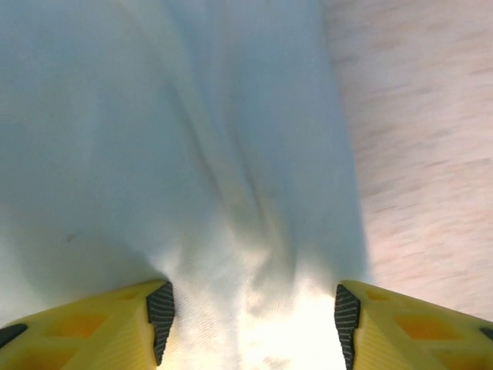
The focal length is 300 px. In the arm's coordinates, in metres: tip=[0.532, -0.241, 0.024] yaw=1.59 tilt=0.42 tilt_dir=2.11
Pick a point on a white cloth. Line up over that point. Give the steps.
White cloth: at (175, 148)
Where the gripper would land: (246, 288)
Offset right in the image ≈ -0.019 m
Offset up in the image ≈ 0.046 m
Image right, in the arm's axes = (cos(yaw), sin(yaw)) = (cos(1.59), sin(1.59)) = (-0.019, 1.000)
Image up, in the arm's axes = (-sin(yaw), cos(yaw)) = (-1.000, -0.019)
Move = offset right × image right + offset up × image up = -0.019 × (-0.019, 1.000) + 0.046 × (-1.000, -0.019) = (-0.046, -0.020) m
New position = tip + move = (0.532, -0.241) + (-0.046, -0.020) = (0.486, -0.261) m
Distance to move = √((-0.046)² + (-0.020)²) = 0.050 m
Lined up already (within 0.02 m)? 0.050 ≥ 0.02, so no
